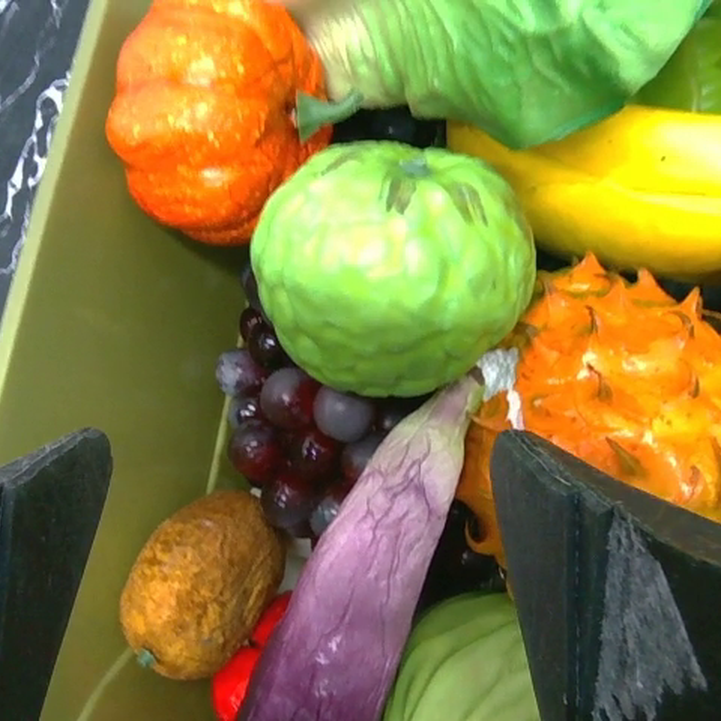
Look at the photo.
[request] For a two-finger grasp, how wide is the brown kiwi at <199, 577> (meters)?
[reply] Probably around 0.046m.
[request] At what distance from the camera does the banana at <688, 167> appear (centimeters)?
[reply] Somewhere near 18.9cm.
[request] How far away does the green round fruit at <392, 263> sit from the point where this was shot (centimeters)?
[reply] The camera is 14.7cm from the green round fruit at <392, 263>.
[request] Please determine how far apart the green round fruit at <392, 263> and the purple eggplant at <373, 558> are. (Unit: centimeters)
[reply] About 8.3cm apart.
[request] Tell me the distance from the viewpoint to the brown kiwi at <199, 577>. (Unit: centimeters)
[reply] I'd say 21.1cm.
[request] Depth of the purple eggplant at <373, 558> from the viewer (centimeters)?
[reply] The purple eggplant at <373, 558> sits about 18.0cm away.
